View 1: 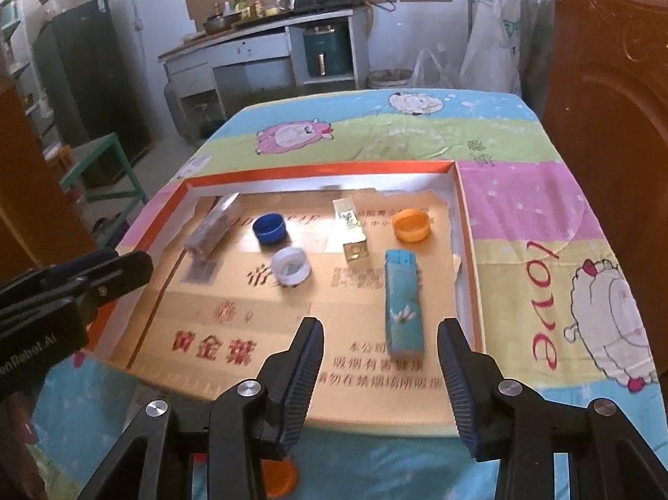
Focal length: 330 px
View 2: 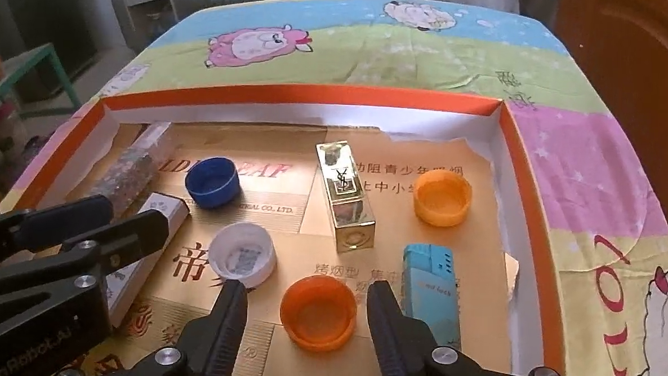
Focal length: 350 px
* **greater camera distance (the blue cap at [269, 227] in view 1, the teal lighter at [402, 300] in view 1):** The blue cap
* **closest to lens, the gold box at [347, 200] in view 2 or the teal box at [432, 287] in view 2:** The teal box
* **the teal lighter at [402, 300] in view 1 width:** 0.9 inches
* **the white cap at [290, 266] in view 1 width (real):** 1.2 inches
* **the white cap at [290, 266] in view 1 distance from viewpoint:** 9.5 inches
